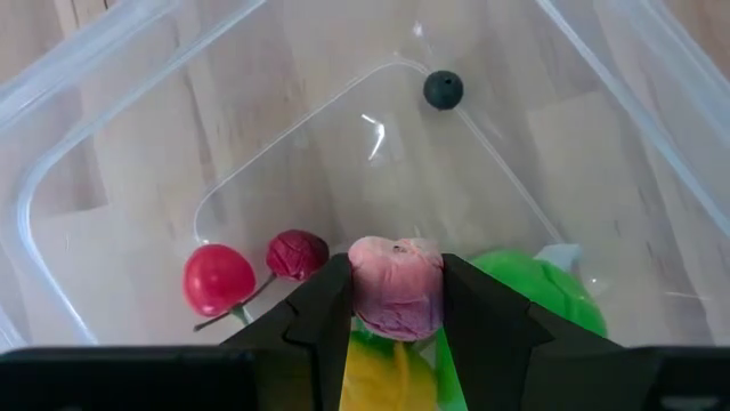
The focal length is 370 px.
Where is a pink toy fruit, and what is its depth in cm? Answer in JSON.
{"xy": [397, 284], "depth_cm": 9.5}
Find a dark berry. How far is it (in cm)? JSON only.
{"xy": [443, 88], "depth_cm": 14.2}
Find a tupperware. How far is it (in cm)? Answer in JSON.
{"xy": [103, 171], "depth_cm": 15.1}
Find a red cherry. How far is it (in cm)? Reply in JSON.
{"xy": [219, 280], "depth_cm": 13.2}
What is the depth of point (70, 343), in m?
0.148
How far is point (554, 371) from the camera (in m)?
0.052
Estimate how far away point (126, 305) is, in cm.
14.9
